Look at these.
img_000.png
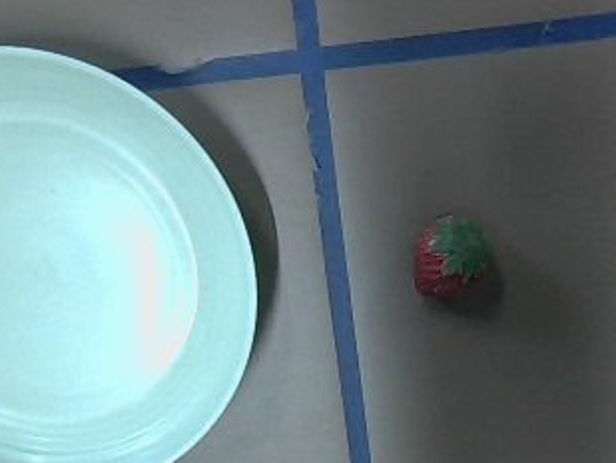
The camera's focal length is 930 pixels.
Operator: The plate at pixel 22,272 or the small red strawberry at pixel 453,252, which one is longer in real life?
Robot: plate
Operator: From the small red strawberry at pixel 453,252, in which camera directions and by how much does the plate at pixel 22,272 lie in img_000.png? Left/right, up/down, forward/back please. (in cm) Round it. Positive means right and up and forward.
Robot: (-19, -1, 3)
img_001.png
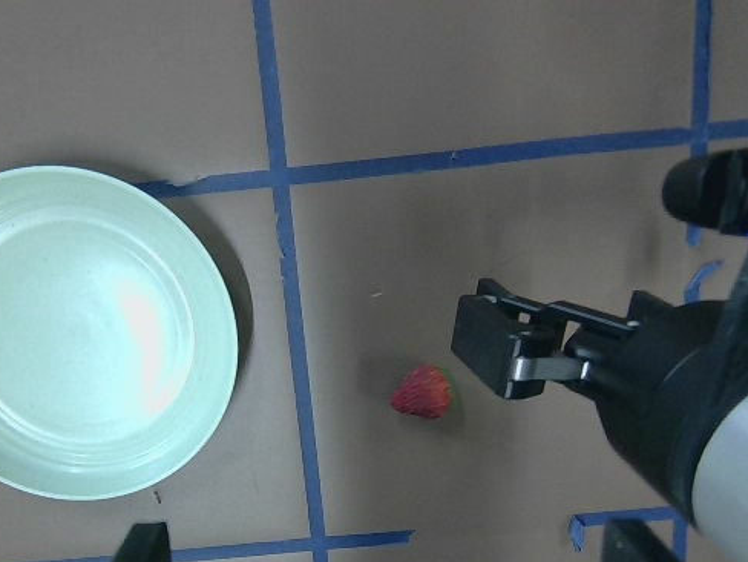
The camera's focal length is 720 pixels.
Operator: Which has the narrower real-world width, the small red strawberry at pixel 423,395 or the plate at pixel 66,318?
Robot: small red strawberry
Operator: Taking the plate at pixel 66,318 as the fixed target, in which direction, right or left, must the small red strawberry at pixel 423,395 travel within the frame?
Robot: left
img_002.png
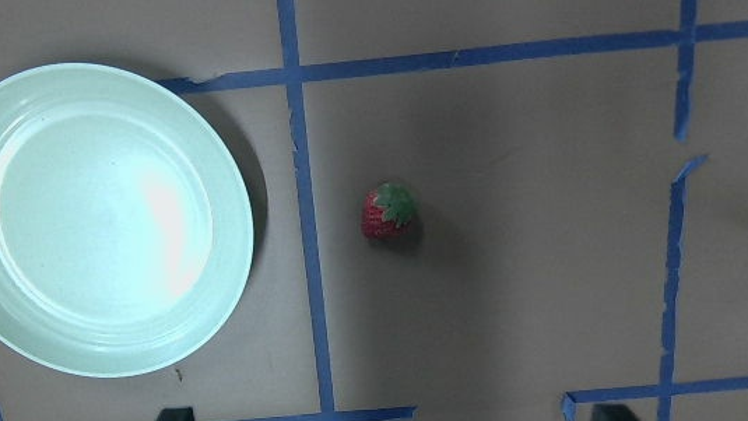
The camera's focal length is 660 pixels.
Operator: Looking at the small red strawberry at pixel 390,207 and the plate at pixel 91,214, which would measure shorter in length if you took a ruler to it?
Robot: small red strawberry
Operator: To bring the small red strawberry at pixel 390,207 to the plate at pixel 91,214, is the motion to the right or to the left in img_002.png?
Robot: left
